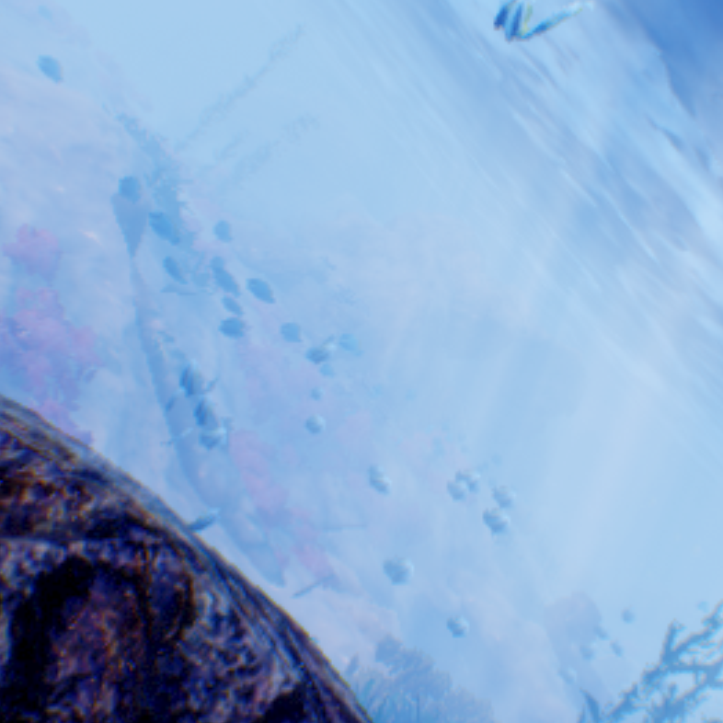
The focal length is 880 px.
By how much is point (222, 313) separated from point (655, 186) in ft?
42.9

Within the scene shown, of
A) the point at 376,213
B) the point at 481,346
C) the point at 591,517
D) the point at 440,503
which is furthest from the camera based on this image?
the point at 591,517

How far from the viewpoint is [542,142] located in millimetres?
29407

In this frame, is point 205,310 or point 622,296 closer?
point 205,310

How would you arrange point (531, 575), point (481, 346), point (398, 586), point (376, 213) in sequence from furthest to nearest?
point (376, 213) → point (481, 346) → point (531, 575) → point (398, 586)

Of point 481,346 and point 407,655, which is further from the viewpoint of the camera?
point 481,346

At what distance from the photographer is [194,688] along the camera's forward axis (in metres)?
2.09

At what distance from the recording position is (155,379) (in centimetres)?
2082

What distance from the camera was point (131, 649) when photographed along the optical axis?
6.52ft

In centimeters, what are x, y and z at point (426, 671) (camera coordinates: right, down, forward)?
(154, 658, 1945)

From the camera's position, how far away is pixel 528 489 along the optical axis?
48223 millimetres

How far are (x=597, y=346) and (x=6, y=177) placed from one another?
5049 centimetres

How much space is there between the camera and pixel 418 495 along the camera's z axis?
33510 millimetres

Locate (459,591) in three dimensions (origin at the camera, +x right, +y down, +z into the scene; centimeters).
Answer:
(372, 812, 3202)

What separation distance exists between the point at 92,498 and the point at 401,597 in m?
29.0

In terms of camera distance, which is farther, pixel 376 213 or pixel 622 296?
pixel 376 213

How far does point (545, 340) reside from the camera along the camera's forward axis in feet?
149

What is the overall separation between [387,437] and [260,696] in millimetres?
32631

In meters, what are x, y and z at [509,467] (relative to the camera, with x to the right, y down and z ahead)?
(8.24, 5.60, 47.48)

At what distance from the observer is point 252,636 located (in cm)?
217

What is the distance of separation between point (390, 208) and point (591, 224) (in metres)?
38.5

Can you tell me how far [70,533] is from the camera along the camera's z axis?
2.07 metres

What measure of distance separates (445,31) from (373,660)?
20.2 m
